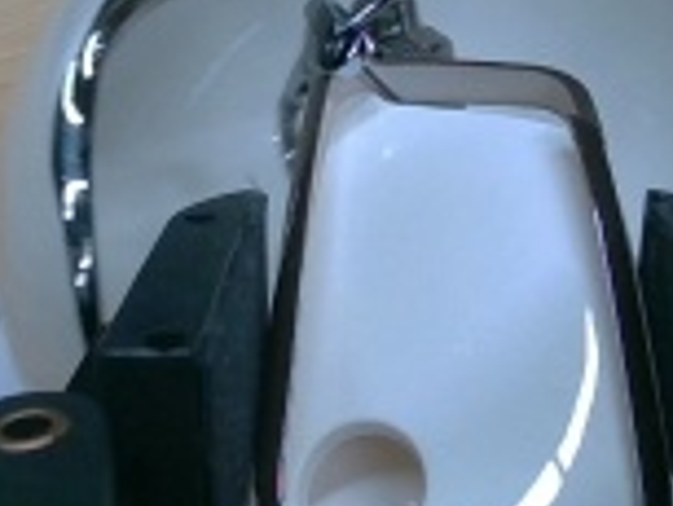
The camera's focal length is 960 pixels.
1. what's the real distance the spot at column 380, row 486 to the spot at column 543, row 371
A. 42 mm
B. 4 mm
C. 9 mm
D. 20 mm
D
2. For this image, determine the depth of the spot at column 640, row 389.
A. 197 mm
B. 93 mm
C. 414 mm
B
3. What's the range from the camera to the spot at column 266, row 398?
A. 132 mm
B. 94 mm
B
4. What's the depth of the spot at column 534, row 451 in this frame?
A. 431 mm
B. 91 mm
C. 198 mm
B
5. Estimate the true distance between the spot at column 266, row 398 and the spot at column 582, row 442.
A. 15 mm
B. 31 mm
B
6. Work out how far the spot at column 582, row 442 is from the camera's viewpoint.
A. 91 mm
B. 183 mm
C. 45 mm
A
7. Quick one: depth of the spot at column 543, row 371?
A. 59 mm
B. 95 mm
B
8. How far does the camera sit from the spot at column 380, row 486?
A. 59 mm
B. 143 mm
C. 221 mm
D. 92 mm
D
